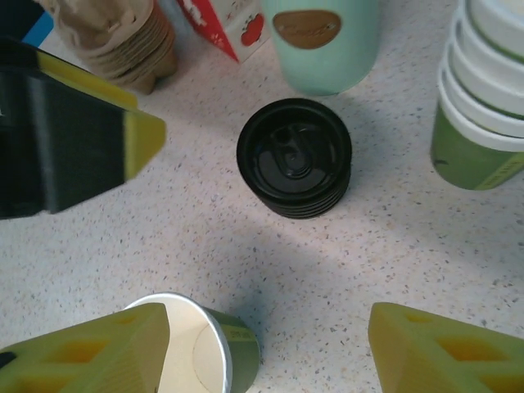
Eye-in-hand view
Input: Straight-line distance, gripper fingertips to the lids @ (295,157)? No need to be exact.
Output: Estimated at 19 centimeters.
